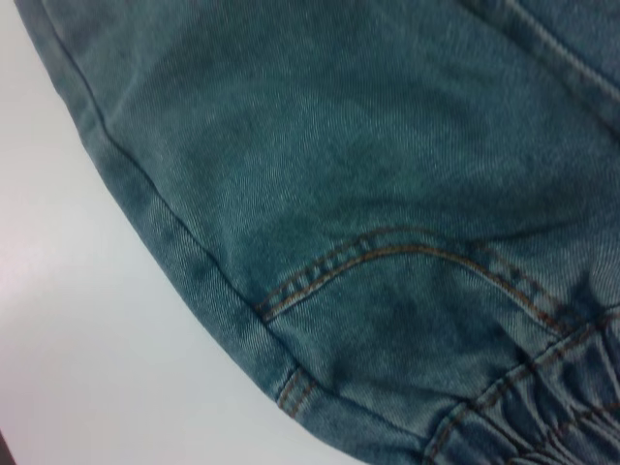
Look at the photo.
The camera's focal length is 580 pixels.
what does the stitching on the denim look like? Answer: it's brownish-orange thread, with a double row of it running along a curve.
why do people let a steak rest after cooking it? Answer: resting helps the meat hold on to its juices when you cut it.
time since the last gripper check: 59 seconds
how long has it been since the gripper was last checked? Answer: 59 seconds
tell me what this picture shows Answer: it's a close-up of a blue denim garment lying on a smooth white surface.
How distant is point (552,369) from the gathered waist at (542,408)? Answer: 14 millimeters
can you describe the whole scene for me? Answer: a piece of blue denim clothing fills most of the view, with a curved stitched seam and a gathered, elastic-looking band in the bottom right. it's lying on a plain white surface that shows on the left. there's a bit of something dark right at the bottom left corner.
